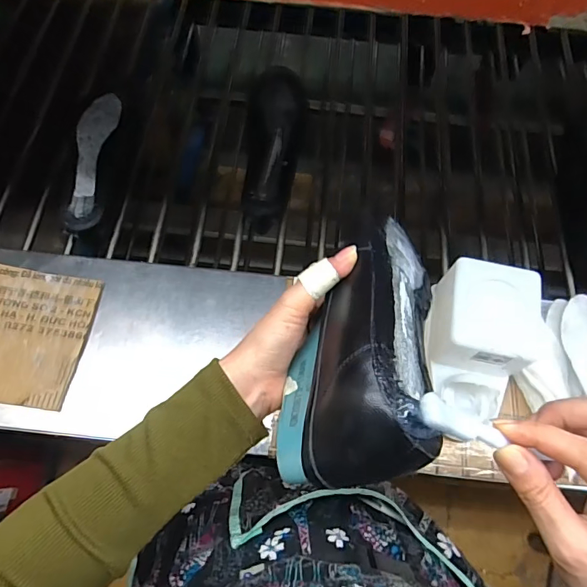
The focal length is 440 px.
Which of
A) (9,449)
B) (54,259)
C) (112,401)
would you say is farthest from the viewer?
(9,449)

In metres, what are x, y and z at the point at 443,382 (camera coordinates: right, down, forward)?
(0.177, 0.104, 0.513)

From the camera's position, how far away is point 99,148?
0.67 m

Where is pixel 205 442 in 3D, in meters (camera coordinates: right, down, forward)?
(-0.057, 0.097, 0.283)

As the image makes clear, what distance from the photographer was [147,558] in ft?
1.27

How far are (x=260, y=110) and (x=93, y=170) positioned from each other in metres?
0.27

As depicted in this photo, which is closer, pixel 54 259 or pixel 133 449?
pixel 133 449

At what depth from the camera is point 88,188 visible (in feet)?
2.13

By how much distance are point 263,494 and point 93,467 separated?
18.1 centimetres

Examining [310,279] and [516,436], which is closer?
[516,436]

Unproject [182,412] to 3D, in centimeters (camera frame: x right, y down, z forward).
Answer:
(-7.3, 7.8, 28.5)

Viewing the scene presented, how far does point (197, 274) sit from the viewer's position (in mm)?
614

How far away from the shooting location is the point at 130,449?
28.0 centimetres

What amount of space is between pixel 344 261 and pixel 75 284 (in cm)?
44.3

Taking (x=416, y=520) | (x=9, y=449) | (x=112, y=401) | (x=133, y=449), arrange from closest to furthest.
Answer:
1. (x=133, y=449)
2. (x=416, y=520)
3. (x=112, y=401)
4. (x=9, y=449)

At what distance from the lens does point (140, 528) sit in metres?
0.28

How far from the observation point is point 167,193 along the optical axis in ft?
3.53

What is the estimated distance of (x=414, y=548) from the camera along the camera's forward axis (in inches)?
13.73

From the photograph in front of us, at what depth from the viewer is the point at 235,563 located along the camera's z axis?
320 mm

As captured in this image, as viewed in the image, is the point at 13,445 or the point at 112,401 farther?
the point at 13,445

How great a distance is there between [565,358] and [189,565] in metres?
0.47

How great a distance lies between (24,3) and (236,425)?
1.04 m

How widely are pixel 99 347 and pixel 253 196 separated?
0.30 metres
